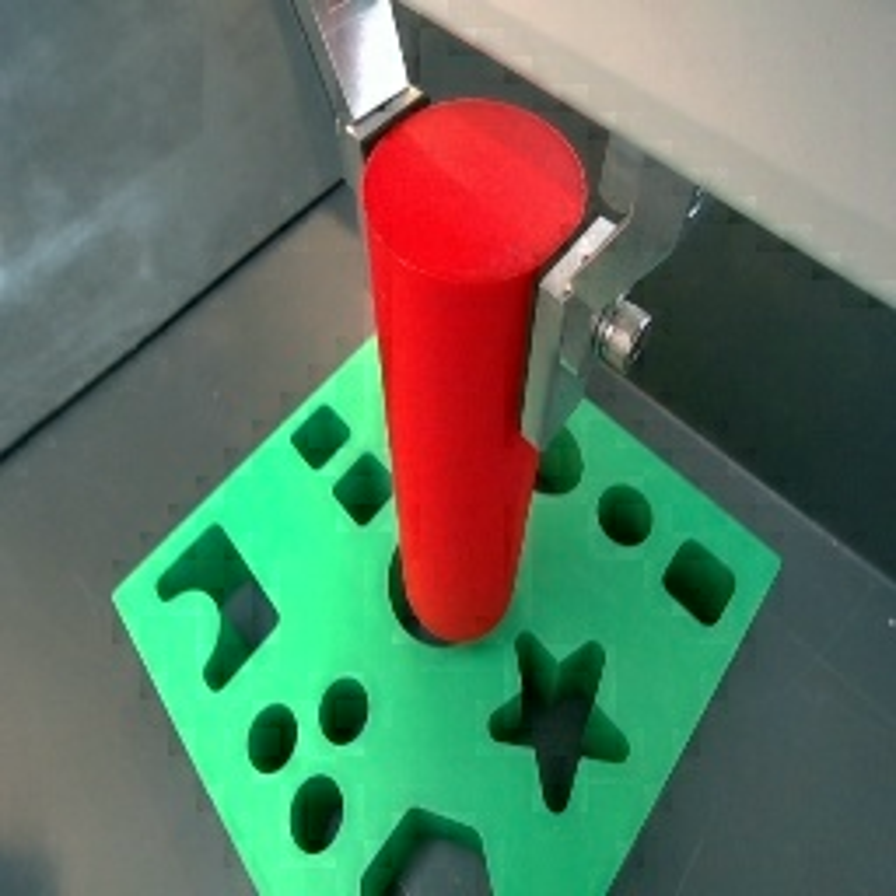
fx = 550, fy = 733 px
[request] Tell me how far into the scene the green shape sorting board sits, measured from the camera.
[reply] approx. 10.1 in
